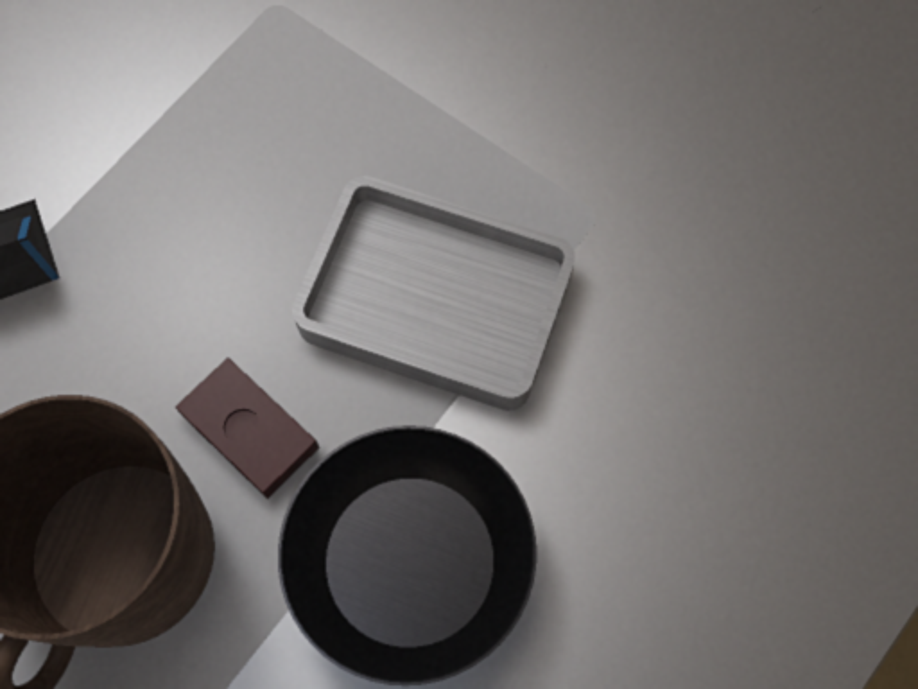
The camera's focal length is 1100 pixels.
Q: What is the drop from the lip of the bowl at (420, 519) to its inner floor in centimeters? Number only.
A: 2.8
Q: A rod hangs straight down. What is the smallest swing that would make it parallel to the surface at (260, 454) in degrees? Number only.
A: 90
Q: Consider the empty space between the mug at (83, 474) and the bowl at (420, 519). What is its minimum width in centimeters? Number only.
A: 3.3
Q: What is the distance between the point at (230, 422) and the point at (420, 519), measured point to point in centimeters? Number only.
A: 10.4
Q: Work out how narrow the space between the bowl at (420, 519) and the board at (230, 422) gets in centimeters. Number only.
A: 2.0
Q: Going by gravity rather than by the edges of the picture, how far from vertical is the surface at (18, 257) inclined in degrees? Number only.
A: 0
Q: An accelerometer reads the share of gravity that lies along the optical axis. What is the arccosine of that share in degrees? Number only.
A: 20
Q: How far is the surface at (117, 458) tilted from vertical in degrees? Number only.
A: 6
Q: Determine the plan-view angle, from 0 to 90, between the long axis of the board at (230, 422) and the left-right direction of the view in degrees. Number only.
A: 43
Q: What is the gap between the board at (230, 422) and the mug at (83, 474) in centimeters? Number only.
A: 2.0
